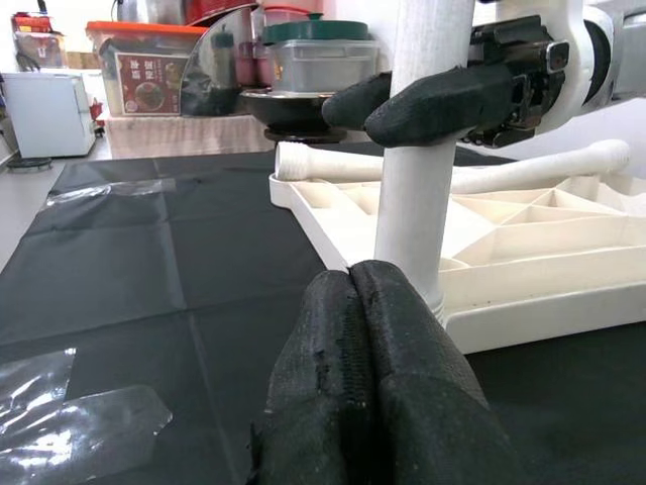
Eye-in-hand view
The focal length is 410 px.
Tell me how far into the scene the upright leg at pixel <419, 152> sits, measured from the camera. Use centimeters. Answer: 19.5 centimetres
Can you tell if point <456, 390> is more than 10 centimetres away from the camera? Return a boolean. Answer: false
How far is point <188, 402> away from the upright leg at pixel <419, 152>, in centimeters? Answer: 18.5 centimetres
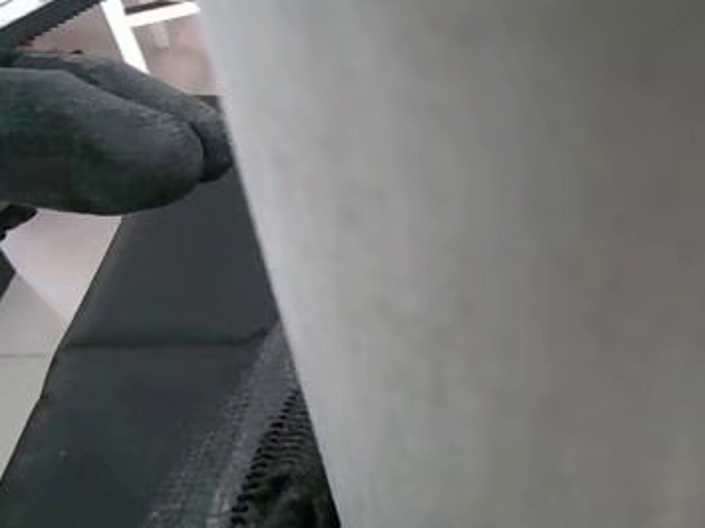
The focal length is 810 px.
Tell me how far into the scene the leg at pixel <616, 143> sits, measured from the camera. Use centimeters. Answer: 4.0 centimetres
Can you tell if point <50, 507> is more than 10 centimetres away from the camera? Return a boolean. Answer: true
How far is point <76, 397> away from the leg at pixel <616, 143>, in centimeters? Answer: 28.0 centimetres
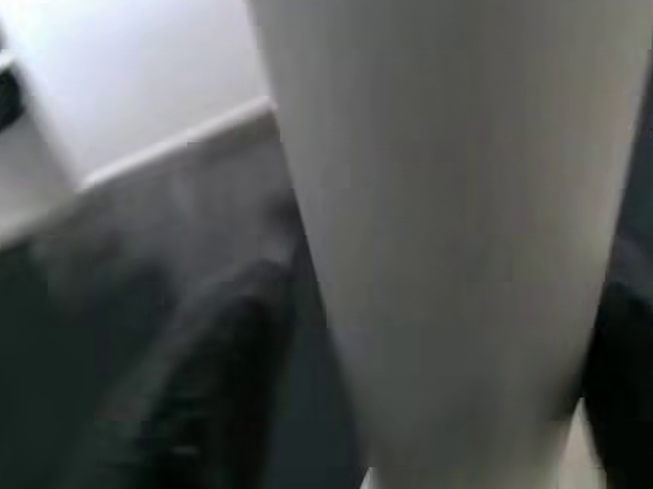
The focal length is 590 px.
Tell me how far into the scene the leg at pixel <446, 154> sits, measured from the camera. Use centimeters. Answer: 5.2 centimetres
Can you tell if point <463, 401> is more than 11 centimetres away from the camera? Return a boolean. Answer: false
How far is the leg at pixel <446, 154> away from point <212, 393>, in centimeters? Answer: 3.8 centimetres
